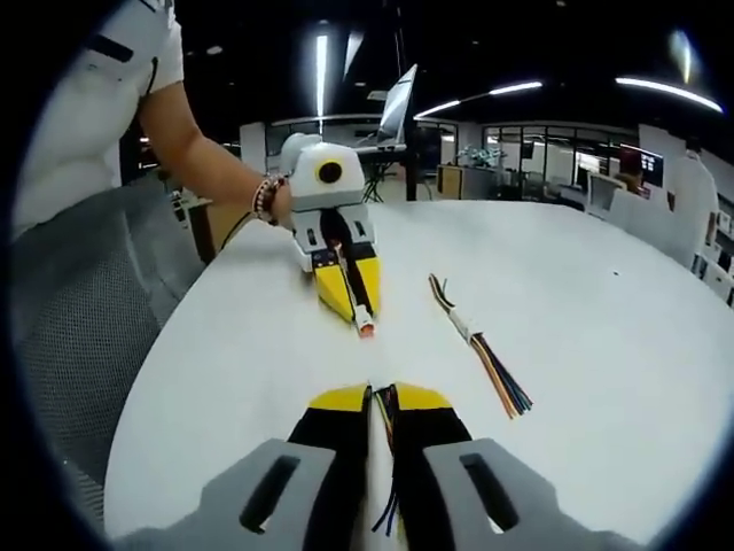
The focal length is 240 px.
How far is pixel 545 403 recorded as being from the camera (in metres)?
0.10

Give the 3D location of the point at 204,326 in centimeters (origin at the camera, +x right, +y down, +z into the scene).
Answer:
(-15.9, 4.4, 18.0)

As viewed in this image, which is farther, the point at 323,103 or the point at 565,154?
the point at 323,103

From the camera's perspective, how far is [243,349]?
6.24 inches

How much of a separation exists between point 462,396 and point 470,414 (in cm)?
1.3

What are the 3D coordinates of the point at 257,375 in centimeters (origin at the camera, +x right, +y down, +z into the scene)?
(-7.9, 6.4, 13.7)

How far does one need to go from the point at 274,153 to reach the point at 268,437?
683.2cm

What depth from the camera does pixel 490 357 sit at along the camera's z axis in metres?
0.14

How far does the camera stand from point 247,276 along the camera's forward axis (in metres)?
0.27

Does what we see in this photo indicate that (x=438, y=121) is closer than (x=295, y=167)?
No

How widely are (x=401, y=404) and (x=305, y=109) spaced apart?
6763 millimetres

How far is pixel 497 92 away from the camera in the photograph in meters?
3.35

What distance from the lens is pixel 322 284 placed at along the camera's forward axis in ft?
0.62

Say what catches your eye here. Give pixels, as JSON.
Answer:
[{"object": "spare cable", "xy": [477, 344]}, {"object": "grey mesh chair", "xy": [80, 321]}]

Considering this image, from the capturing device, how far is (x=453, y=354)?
0.501 ft

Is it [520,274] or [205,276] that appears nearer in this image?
[520,274]

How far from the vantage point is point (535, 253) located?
0.31 meters

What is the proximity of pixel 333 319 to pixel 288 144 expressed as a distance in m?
0.19
